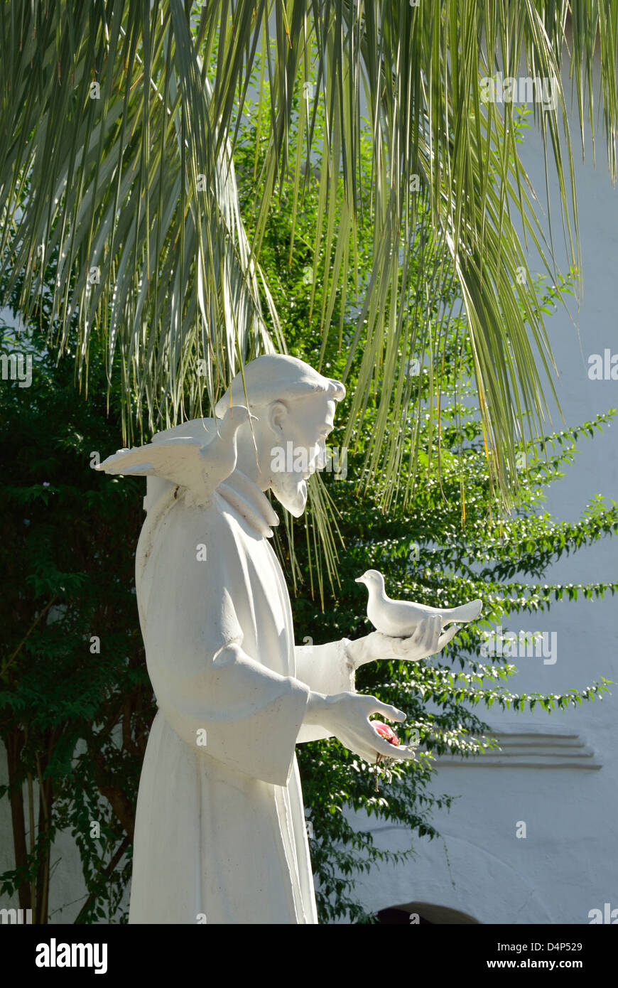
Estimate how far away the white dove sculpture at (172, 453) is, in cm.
509.6
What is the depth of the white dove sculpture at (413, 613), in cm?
534.3
